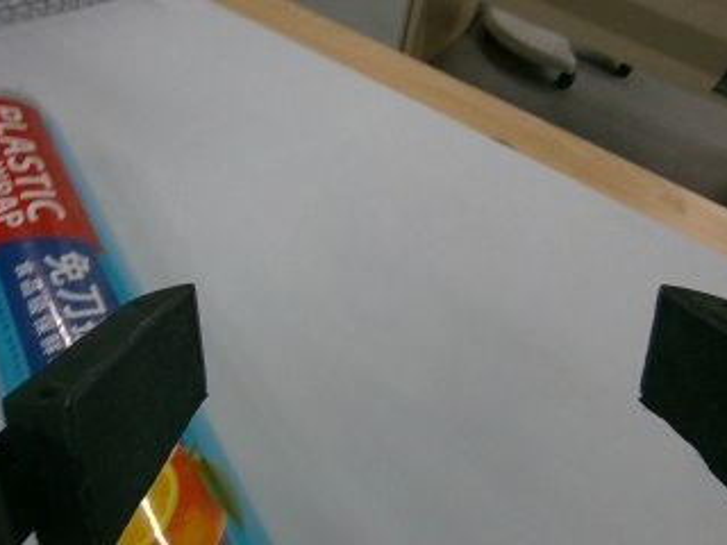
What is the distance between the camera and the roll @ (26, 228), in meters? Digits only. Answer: 0.186
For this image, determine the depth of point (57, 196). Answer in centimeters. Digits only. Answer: 20.1
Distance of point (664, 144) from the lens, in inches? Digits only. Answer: 57.8
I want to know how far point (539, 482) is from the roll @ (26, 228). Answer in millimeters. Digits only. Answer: 231
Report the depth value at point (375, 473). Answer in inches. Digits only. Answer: 8.0
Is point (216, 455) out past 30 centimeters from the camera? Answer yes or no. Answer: No.
